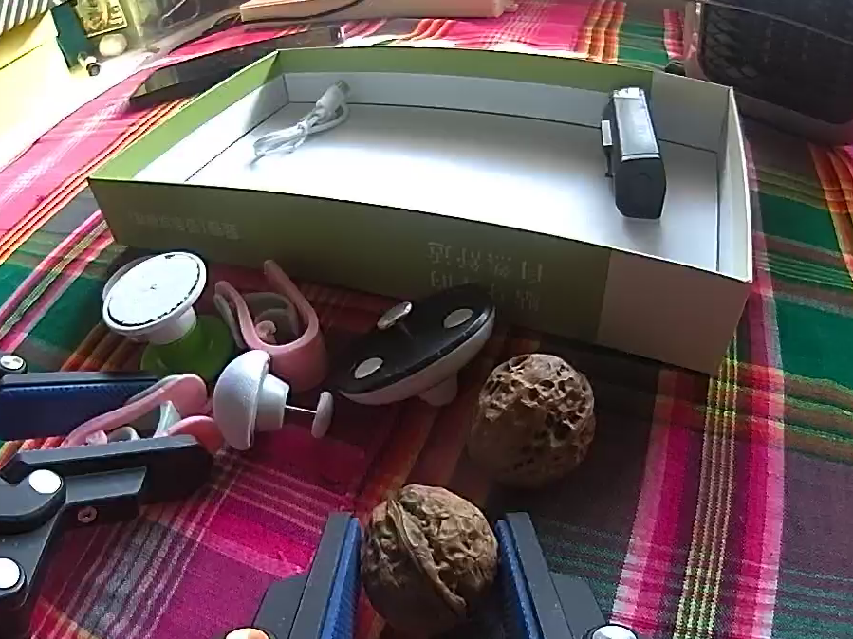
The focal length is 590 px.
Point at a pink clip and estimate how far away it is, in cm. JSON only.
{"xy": [302, 357], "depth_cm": 15.5}
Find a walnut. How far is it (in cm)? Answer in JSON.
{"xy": [428, 554], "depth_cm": 10.4}
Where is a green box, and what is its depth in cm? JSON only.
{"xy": [465, 165], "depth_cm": 23.6}
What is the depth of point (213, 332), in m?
0.170
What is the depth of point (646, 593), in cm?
11.9
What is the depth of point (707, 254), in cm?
18.5
